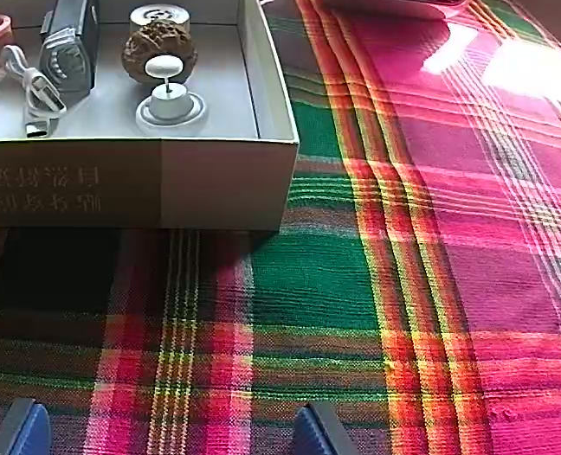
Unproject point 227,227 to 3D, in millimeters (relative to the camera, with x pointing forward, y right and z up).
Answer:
(164, -16, 0)

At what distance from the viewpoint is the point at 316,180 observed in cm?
18.8

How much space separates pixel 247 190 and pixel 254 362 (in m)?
0.05

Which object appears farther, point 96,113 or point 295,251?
point 96,113

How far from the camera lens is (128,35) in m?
0.24

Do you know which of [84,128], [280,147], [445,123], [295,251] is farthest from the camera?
[445,123]

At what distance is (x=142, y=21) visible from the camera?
0.22 metres

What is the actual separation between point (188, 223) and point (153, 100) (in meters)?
0.05

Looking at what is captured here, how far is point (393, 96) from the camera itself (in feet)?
0.80

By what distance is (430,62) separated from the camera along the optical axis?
279mm

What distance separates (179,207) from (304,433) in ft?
0.25

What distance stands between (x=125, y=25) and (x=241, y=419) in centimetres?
20.4

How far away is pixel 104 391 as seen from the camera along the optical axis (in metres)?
0.12

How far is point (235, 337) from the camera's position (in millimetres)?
139

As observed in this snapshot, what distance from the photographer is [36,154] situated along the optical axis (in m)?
0.13

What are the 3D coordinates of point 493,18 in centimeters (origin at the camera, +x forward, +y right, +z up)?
(36.9, 17.0, 16.1)

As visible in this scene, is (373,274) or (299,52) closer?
(373,274)

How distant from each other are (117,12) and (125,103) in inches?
2.88

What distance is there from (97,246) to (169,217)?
2.3cm

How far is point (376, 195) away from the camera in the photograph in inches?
7.34

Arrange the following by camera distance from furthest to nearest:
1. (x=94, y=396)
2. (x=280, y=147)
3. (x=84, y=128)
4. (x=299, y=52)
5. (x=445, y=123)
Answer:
(x=299, y=52)
(x=445, y=123)
(x=84, y=128)
(x=280, y=147)
(x=94, y=396)

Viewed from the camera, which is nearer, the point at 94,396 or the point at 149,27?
the point at 94,396

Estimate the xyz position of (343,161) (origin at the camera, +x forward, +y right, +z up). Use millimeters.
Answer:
(201, 24, 25)
